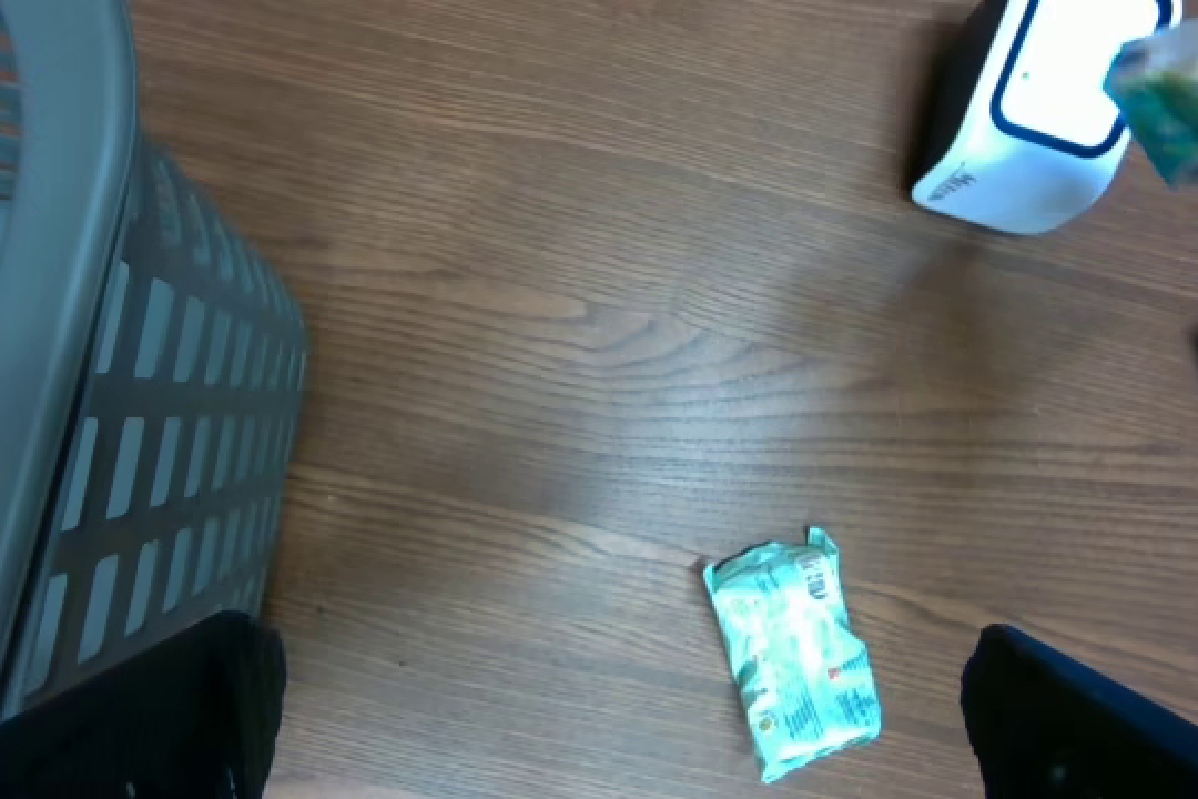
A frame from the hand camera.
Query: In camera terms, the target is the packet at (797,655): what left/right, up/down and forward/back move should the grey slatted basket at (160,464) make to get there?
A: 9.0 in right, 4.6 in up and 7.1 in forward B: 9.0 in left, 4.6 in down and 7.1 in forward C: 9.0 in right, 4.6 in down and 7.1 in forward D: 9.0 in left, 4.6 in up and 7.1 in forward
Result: C
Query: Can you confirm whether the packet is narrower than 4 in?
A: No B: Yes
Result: B
